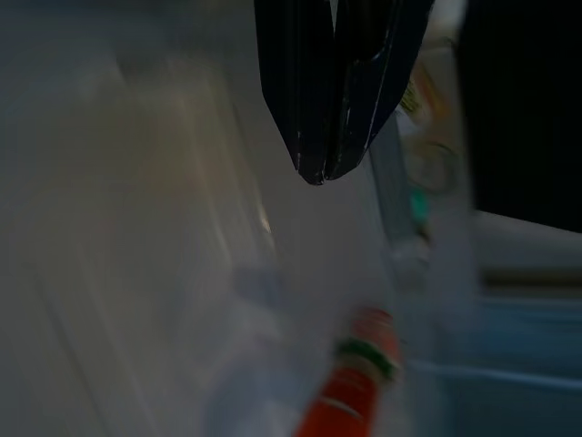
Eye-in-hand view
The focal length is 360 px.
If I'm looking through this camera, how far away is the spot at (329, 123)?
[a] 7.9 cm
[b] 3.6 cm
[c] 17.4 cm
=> a
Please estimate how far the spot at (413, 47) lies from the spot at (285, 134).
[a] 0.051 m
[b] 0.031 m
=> b
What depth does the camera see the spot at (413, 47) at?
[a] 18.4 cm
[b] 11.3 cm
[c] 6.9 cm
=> c
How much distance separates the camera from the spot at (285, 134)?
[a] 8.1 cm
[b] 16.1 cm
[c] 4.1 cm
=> a
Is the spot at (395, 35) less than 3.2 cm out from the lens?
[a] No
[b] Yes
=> a
